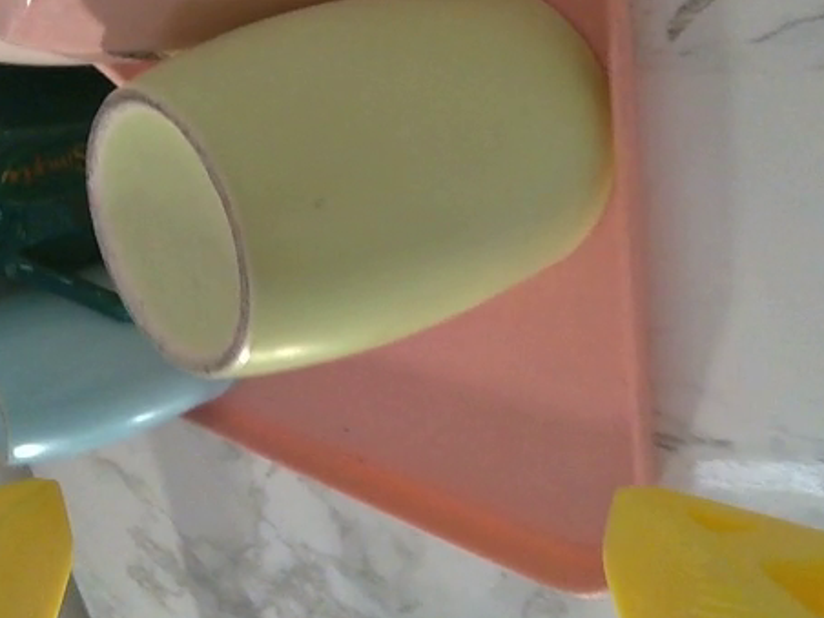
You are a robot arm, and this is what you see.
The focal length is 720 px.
Prompt: Suppose someone insists the green mug at pixel (x=330, y=177) is not closer to the camera than the light blue mug at pixel (x=61, y=378). Are they right or wrong?
Response: Wrong

Prompt: After a left-right flip of the image, is the light blue mug at pixel (x=61, y=378) to the left or right of the green mug at pixel (x=330, y=177)?
Response: Right

Prompt: Counting objects from the left edge of the photo, would the light blue mug at pixel (x=61, y=378) be counted before the green mug at pixel (x=330, y=177)?
Response: Yes

Prompt: With two side-by-side cameras at this spot, which would have the smaller pixel offset between views: the light blue mug at pixel (x=61, y=378) or the green mug at pixel (x=330, y=177)?
Response: The light blue mug

